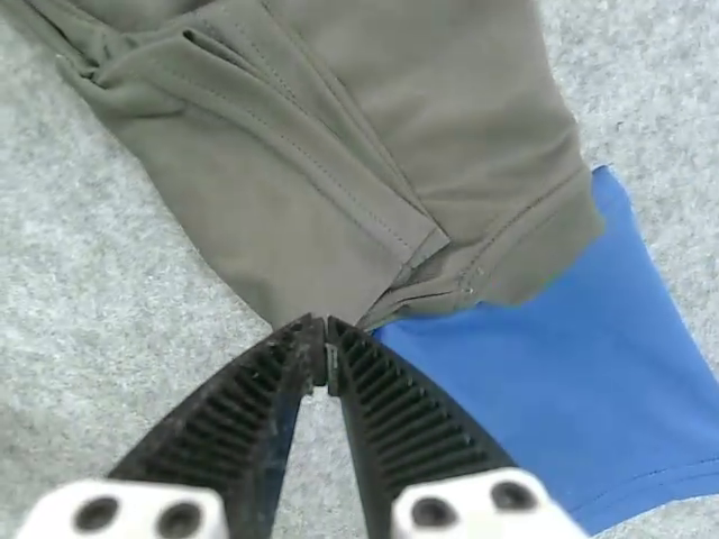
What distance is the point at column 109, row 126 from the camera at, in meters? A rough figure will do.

Around 0.18 m

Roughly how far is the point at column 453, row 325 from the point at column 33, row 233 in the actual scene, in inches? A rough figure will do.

Around 6 in

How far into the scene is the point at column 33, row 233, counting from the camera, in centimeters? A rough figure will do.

Around 19 cm

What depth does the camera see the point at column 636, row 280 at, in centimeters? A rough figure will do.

Around 21 cm

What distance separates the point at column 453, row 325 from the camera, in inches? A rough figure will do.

Around 8 in

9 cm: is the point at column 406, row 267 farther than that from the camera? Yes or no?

Yes

